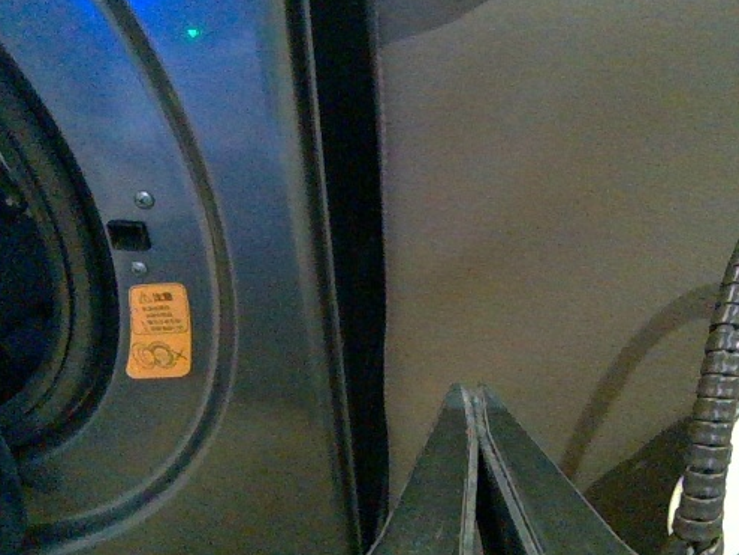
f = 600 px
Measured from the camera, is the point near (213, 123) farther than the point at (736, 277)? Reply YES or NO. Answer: YES
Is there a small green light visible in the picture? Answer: Yes, there is.
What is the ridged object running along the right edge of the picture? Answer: It is a flexible, ribbed hose or cable conduit.
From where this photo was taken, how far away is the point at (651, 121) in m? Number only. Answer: 0.242
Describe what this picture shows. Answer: A dim view of the front of a metallic grey appliance with a round opening on the left, beside a plain light panel, with dark gripper jaws at the bottom and a ribbed hose on the right.
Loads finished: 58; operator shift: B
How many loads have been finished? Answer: 58 loads
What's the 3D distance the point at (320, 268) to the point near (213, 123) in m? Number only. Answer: 0.085
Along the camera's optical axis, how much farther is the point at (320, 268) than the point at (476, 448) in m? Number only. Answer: 0.214
